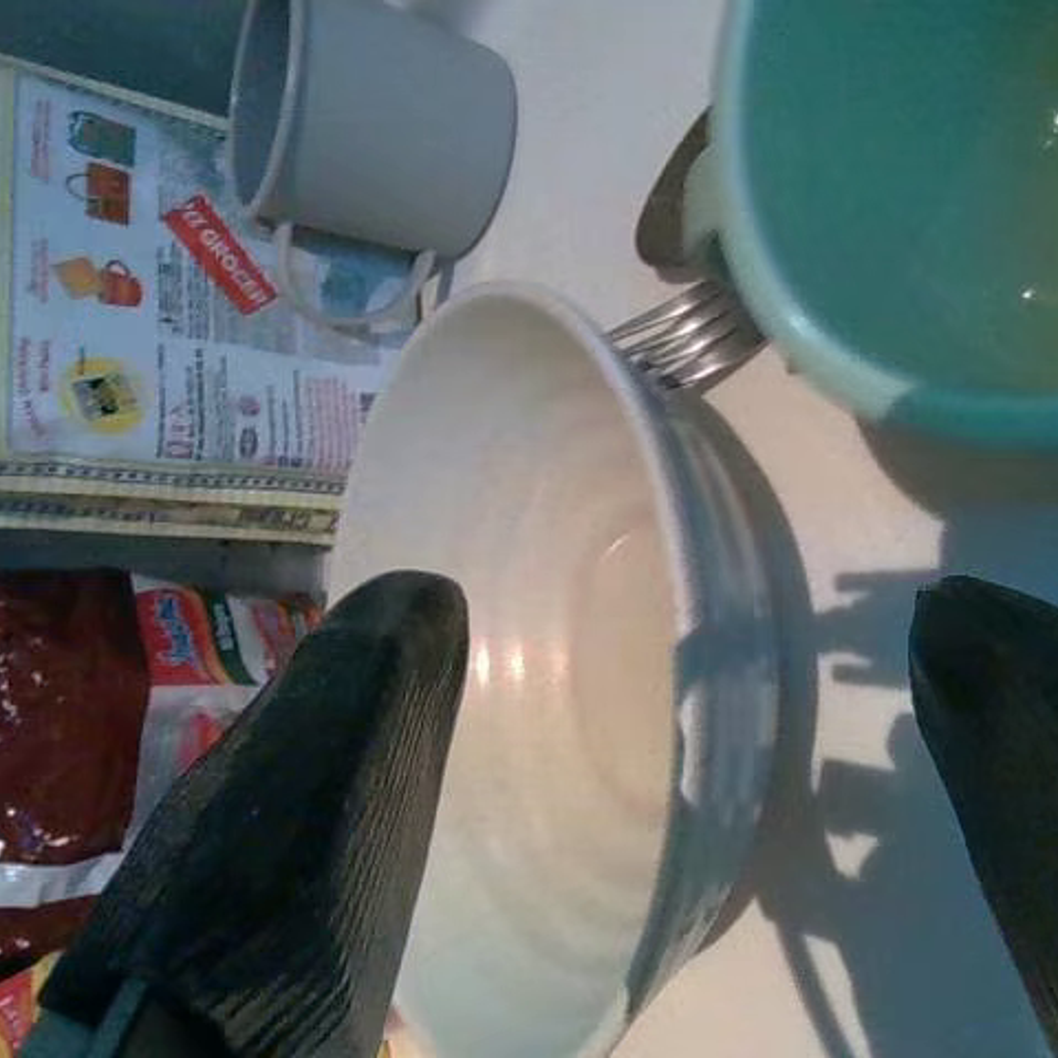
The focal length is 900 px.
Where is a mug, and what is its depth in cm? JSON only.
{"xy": [371, 115], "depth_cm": 29.2}
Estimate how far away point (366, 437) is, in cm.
23.4
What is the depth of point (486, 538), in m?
0.246
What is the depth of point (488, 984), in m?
0.196
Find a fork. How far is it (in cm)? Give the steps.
Location: (697, 336)
Endpoints: (665, 302), (713, 381)
Size in the image = √((713 - 665)² + (381 - 302)²) = 92 px
Physical size ≈ 2.3 cm
Distance from the camera = focal length · physical size / size in the image = 900 · 2.3 / 92 = 22.5 cm
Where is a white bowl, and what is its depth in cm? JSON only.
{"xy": [521, 468], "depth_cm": 23.3}
